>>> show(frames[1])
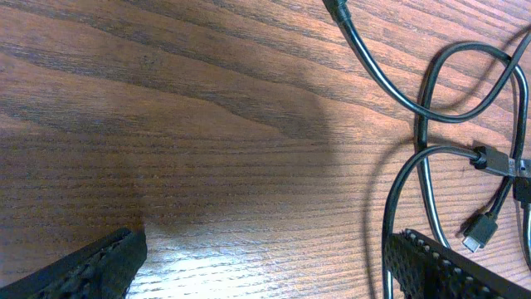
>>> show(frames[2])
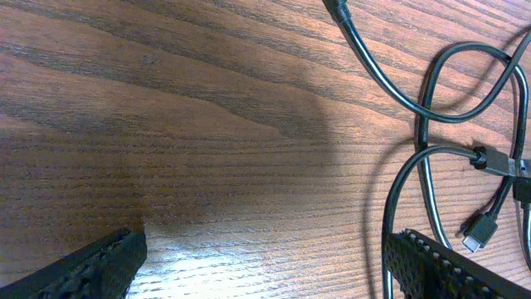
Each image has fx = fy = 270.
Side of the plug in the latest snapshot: right.
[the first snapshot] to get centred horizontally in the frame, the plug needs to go left.
